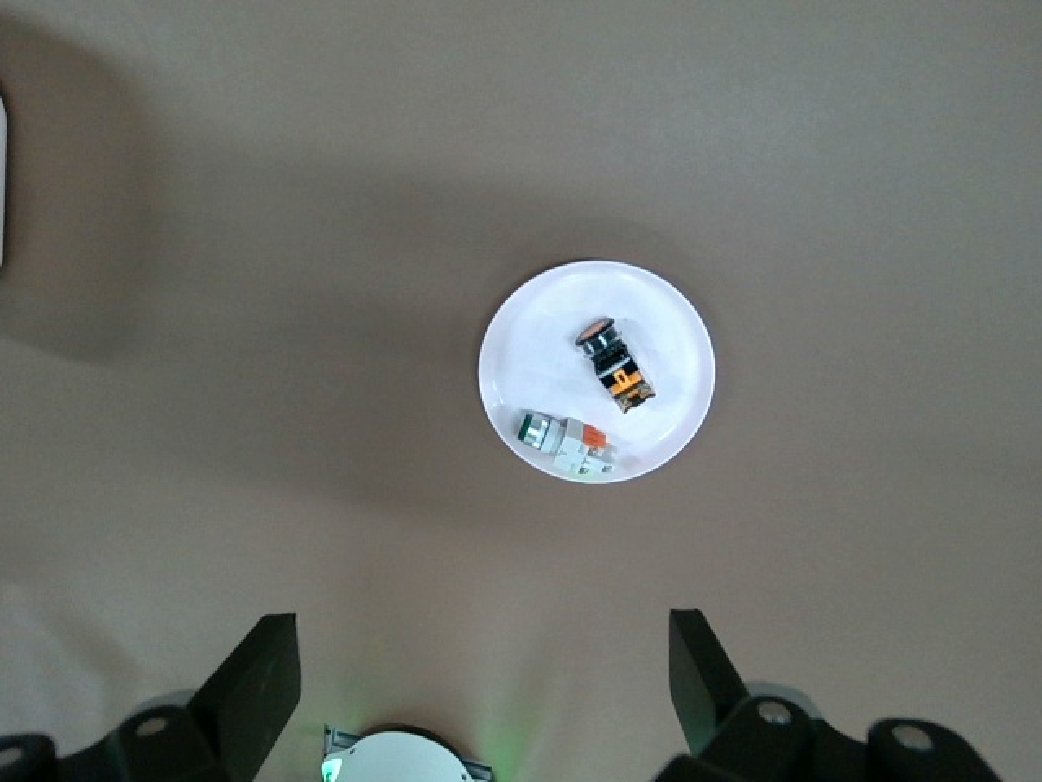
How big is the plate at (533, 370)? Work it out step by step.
True size ≈ 18.4 cm
Opposite edges: (479, 372), (713, 372)
Size in pixels = 713 - 479 = 234 px
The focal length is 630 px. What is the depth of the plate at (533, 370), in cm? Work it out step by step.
Distance = focal length × true size / size in pixels = 630 × 18.4 / 234 = 49.5 cm
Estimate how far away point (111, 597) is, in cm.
65.3
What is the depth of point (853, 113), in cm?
42.5
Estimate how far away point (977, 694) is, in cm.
58.1
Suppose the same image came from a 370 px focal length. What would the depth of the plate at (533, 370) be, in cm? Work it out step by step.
Distance = focal length × true size / size in pixels = 370 × 18.4 / 234 = 29.1 cm
